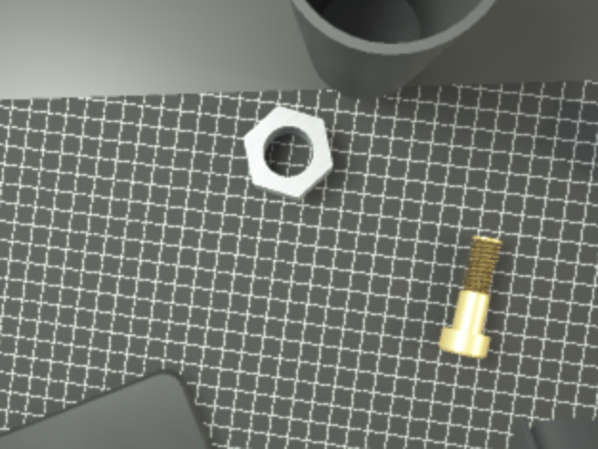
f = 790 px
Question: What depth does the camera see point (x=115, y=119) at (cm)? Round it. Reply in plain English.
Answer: The distance from the camera to point (x=115, y=119) is 34 centimetres.

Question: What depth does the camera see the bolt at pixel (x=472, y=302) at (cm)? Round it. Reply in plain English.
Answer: The distance from the camera to the bolt at pixel (x=472, y=302) is 31 centimetres.

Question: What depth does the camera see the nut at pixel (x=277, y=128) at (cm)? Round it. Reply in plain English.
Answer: The distance from the camera to the nut at pixel (x=277, y=128) is 32 centimetres.

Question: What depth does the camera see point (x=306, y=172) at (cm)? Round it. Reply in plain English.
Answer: The distance from the camera to point (x=306, y=172) is 32 centimetres.

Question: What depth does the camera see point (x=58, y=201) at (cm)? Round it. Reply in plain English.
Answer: The distance from the camera to point (x=58, y=201) is 33 centimetres.

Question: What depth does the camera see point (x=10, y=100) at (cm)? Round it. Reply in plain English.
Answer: The distance from the camera to point (x=10, y=100) is 34 centimetres.

